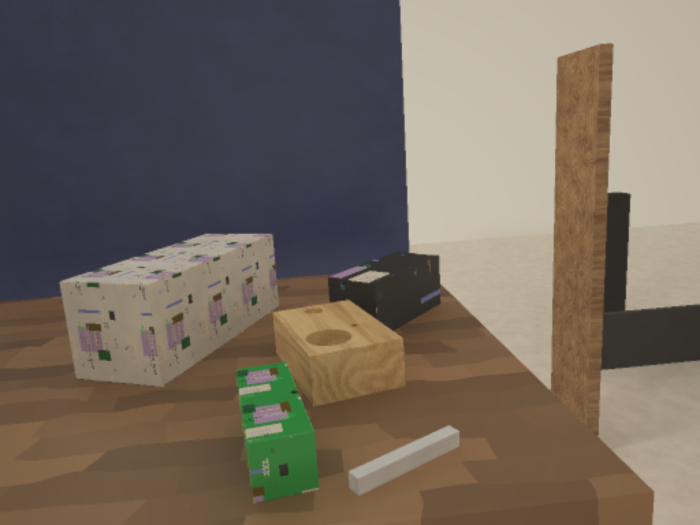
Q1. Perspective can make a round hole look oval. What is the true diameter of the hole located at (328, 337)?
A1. 4 cm

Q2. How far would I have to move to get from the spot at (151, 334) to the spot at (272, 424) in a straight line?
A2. 19 cm

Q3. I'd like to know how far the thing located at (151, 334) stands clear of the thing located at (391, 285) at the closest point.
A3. 9 cm

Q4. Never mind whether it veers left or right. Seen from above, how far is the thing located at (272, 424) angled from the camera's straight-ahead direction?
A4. 14°

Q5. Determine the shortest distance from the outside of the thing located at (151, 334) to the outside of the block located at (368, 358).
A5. 6 cm

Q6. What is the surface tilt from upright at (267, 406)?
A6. 90°

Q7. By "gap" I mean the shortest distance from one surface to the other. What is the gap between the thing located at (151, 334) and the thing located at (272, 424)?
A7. 10 cm

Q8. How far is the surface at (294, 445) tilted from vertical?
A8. 0°

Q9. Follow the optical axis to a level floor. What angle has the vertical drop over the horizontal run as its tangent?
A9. 12°

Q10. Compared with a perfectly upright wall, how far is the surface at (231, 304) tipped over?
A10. 0°

